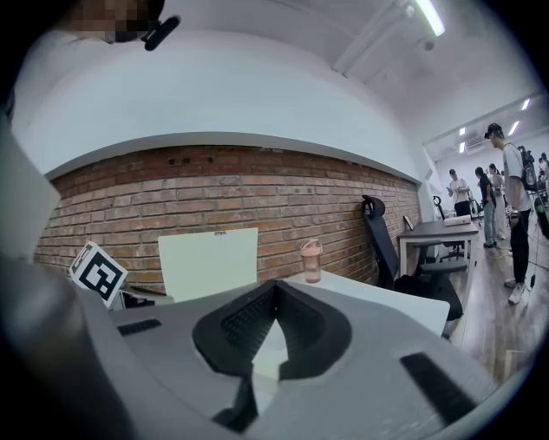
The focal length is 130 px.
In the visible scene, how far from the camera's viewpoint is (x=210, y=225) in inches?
21.56

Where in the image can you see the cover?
(209, 263)

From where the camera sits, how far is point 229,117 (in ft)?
1.587

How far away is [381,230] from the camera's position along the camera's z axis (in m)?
0.759

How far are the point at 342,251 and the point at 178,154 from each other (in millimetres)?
1086

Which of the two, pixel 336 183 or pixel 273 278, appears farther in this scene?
pixel 336 183

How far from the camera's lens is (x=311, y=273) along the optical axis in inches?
21.62

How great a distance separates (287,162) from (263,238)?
1.478ft

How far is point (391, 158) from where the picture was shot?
99.9 centimetres

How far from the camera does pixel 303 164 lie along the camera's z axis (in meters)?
0.754

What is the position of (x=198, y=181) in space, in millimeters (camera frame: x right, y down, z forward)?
(-358, -177, 549)

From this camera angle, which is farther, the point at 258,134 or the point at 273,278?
the point at 273,278

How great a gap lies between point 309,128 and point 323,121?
0.164 m

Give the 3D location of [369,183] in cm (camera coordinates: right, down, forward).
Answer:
(84.3, -32.2, 98.9)

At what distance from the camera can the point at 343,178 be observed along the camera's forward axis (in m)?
0.868

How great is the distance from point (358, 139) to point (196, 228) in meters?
1.219

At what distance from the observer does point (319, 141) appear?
64.2 centimetres

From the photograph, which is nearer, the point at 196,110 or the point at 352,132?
the point at 196,110
